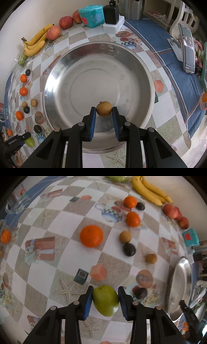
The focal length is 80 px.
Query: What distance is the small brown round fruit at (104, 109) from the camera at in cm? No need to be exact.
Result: 11
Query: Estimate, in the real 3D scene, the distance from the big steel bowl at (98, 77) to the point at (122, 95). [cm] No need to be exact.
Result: 7
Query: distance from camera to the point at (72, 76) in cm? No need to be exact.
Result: 18
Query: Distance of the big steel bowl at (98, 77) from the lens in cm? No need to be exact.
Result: 18
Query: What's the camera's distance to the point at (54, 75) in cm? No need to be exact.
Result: 17
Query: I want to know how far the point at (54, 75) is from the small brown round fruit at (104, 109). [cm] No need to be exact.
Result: 15
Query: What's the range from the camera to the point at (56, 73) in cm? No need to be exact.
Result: 17
